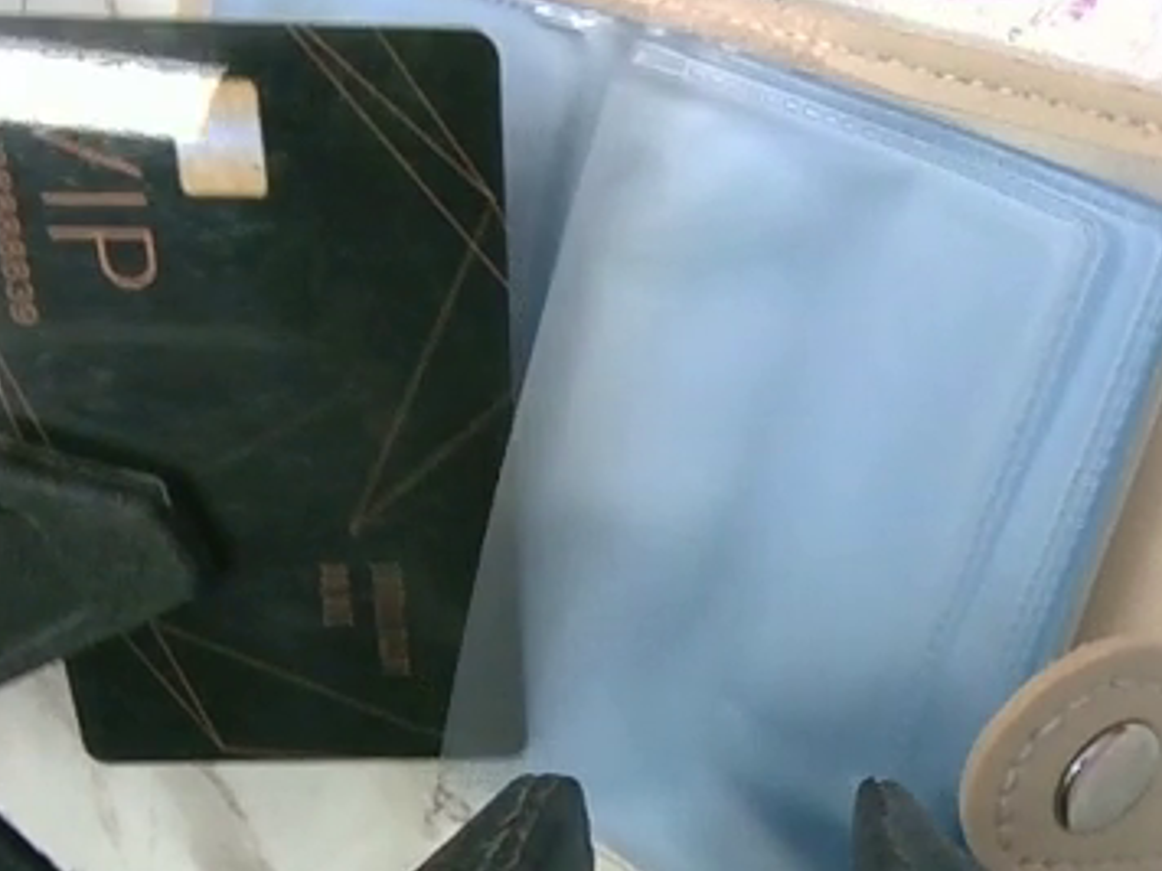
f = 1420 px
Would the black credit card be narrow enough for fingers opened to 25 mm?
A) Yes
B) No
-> B)
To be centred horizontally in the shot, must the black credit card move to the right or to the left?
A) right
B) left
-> A)
